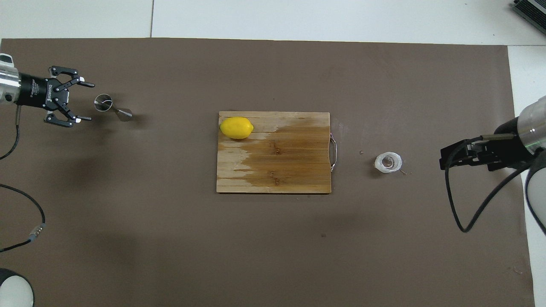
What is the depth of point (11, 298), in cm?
43.2
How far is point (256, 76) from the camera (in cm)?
91.7
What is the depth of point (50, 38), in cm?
93.4
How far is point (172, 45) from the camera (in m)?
0.925
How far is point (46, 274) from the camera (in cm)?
82.1
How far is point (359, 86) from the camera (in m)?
0.919
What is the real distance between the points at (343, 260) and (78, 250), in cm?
75.3
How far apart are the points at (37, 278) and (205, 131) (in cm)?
62.0
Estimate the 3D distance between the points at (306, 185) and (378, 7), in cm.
63.3
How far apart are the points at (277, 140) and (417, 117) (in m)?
0.437
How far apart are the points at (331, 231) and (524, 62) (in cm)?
81.8
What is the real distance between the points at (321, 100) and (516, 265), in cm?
74.2
